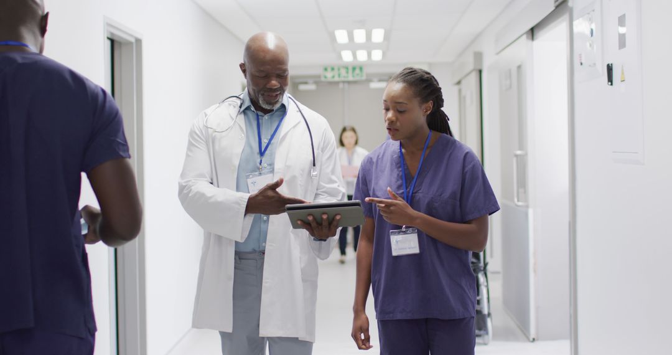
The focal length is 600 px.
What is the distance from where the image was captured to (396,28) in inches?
235

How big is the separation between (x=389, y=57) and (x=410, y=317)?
6.82 meters

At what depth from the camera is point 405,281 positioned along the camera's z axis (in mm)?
1694

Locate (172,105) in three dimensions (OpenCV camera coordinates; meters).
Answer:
(-1.08, -0.47, 3.92)

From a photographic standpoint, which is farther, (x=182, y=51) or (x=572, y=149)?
(x=182, y=51)

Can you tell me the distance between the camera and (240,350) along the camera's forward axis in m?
1.84

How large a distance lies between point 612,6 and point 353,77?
21.2 ft

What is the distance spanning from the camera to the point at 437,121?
1854 millimetres

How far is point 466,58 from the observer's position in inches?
259

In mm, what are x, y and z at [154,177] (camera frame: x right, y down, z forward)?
(-1079, 2, 3539)

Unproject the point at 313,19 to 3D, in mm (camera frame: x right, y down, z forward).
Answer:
(-209, -1454, 5484)

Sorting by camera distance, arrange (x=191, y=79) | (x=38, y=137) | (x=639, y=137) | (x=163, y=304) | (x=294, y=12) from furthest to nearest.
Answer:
1. (x=294, y=12)
2. (x=191, y=79)
3. (x=163, y=304)
4. (x=639, y=137)
5. (x=38, y=137)

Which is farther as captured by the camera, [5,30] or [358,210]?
[358,210]

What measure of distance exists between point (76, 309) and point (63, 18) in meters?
1.76

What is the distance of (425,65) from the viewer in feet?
28.8

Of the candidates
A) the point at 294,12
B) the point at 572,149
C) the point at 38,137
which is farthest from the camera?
the point at 294,12

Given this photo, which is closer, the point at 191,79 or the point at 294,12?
the point at 191,79

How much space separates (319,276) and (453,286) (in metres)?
4.67

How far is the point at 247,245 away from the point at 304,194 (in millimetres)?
239

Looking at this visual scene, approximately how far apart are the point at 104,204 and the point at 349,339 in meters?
3.30

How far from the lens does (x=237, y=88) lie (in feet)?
20.0

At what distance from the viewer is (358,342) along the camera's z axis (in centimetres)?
173

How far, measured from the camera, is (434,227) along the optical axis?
1622 millimetres
